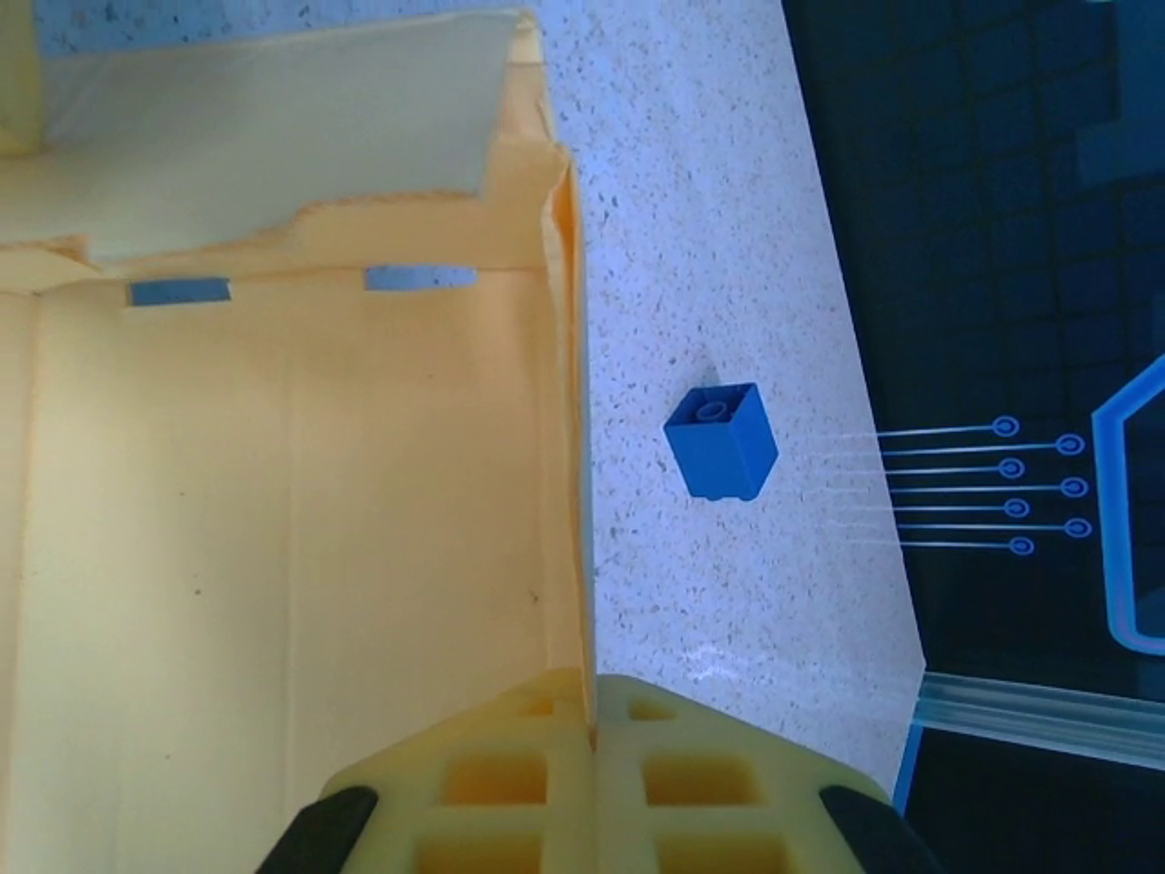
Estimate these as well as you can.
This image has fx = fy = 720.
Looking at the blue cube, how wide is it? Answer: 0.043 m
Estimate the distance that separates the blue cube @ (721, 441) and the table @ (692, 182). Answer: 0.129 m
Give the depth of the table relative to the camera. Answer: 0.335 m
What's the depth of the paper box in this frame? Answer: 0.143 m
